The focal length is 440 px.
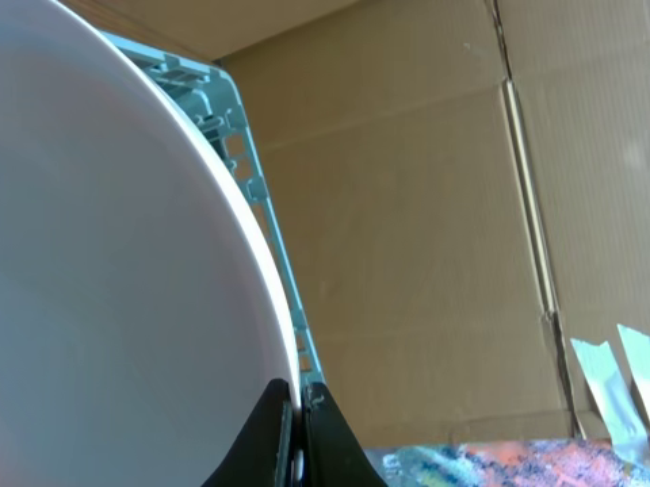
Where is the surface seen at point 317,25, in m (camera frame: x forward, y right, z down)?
(0.763, -0.014, -0.380)

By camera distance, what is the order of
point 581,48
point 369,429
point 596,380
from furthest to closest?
point 369,429, point 596,380, point 581,48

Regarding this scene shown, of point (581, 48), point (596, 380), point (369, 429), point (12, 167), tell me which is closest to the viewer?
point (12, 167)

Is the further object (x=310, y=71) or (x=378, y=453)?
(x=378, y=453)

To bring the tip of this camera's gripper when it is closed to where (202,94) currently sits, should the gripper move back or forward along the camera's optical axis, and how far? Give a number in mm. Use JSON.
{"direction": "forward", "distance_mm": 467}

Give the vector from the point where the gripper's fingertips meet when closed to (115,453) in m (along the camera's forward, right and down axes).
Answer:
(0.014, -0.047, 0.020)

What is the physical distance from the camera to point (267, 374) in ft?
0.298

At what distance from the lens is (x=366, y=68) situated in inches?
29.67

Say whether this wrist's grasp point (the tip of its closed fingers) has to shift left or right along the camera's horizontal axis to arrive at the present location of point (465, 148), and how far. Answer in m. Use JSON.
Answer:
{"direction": "right", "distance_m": 0.235}

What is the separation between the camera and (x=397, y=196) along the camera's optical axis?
2.538ft

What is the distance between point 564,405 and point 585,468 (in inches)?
4.76

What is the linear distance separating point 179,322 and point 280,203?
2.422 feet

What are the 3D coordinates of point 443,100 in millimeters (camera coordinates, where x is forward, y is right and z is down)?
(732, 193, -234)

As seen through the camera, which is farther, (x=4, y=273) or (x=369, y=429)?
(x=369, y=429)

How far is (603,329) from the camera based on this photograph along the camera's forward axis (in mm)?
727

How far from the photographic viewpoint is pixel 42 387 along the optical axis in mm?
109

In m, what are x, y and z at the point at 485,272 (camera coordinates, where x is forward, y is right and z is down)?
(0.757, 0.269, 0.049)

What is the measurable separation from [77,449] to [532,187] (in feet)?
2.429

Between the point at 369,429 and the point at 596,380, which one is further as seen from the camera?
the point at 369,429

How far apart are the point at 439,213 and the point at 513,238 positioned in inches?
4.93

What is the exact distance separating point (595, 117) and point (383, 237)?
1.208 feet

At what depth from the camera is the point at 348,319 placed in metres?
0.827

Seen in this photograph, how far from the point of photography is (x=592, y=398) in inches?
29.42

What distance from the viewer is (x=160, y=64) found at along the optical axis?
0.435 metres

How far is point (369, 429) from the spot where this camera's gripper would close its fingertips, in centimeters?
82.9

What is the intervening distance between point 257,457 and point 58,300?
71mm

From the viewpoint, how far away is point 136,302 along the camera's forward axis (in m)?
0.096
